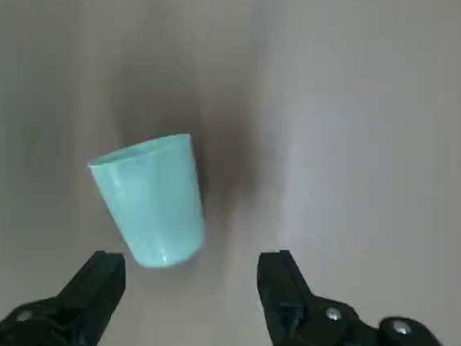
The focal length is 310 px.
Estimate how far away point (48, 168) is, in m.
0.273
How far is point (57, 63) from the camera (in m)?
0.263
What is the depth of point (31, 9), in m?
0.260
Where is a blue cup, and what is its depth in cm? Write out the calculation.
Position in the image: (147, 182)
Endpoints: (137, 144), (175, 263)
Size in pixels = √((175 − 137)² + (263 − 144)²) = 125 px
True size ≈ 8.8 cm
Distance = focal length × true size ÷ size in pixels = 310 × 8.8 ÷ 125 = 21.8 cm
